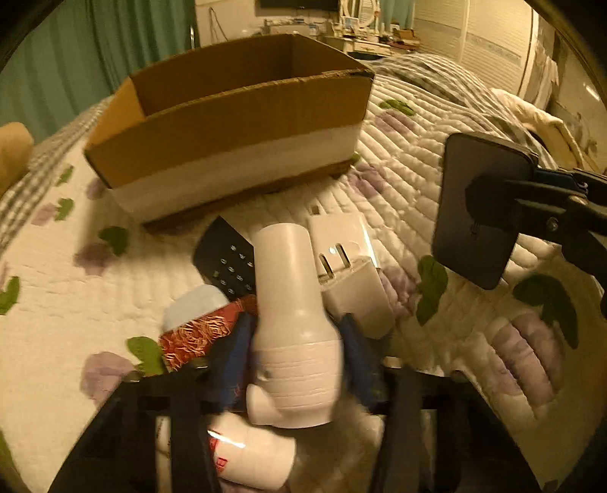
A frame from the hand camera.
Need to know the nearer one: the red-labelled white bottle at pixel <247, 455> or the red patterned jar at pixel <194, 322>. the red-labelled white bottle
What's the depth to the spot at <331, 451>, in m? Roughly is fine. Close to 0.09 m.
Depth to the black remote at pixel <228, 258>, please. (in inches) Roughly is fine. I'd estimate 6 in.
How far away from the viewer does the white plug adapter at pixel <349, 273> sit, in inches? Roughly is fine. 5 in.
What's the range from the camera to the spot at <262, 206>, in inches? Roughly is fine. Roughly 8 in from the viewpoint.
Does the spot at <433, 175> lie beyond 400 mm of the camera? No.
